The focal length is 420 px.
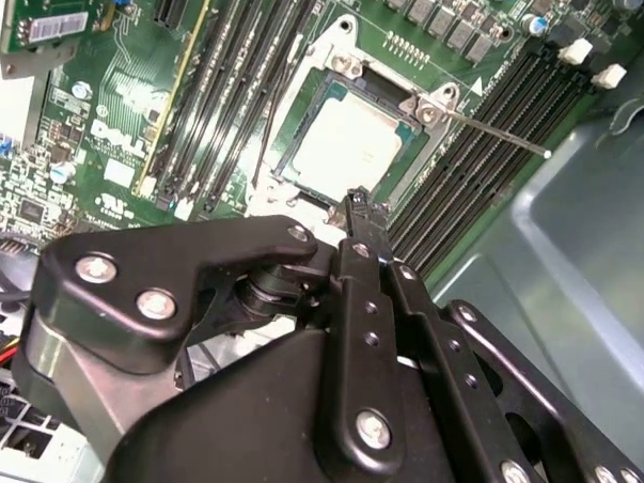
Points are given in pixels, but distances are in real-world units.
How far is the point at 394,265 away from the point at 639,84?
5.72 inches

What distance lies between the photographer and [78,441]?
238mm

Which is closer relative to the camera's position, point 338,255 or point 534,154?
point 338,255

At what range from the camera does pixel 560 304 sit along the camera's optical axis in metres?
0.170

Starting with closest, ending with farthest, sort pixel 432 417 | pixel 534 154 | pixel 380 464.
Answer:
1. pixel 380 464
2. pixel 432 417
3. pixel 534 154

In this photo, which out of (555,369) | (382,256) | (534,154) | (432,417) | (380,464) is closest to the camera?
(380,464)

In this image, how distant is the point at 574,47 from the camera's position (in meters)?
0.168

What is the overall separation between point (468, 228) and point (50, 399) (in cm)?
20.3

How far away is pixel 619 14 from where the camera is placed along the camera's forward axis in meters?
0.177

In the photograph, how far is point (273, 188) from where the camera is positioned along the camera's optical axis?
21.5cm

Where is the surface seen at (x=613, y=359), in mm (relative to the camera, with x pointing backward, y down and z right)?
(-141, 40, 99)

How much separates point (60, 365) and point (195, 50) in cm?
15.5

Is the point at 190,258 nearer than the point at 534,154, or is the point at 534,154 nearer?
the point at 190,258

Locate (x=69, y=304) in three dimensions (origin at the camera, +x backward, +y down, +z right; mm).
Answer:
(-65, 10, -39)

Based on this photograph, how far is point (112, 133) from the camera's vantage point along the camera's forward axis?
0.674 feet

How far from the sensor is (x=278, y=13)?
0.177 m

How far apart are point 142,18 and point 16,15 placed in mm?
68

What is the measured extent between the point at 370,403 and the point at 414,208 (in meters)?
0.166

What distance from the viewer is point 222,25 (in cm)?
17.9

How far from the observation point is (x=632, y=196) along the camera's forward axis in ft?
0.540

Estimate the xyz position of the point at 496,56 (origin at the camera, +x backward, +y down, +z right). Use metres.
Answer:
(-0.186, -0.082, 0.077)

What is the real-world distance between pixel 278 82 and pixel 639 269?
163 millimetres

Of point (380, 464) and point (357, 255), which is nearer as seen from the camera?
point (380, 464)
